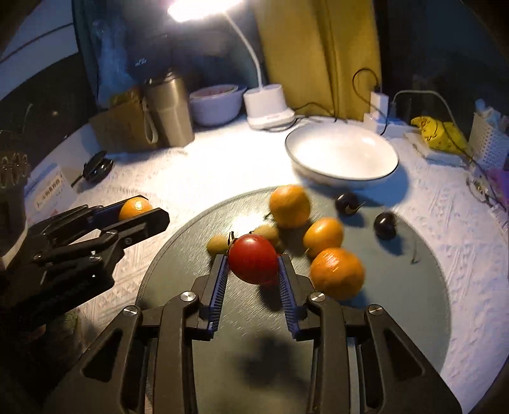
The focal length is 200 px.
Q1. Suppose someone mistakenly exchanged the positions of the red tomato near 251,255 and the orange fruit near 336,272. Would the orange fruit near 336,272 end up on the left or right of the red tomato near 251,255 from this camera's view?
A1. left

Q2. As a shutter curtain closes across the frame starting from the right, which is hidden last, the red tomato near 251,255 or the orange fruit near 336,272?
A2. the red tomato

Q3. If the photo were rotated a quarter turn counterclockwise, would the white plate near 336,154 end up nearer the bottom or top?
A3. top

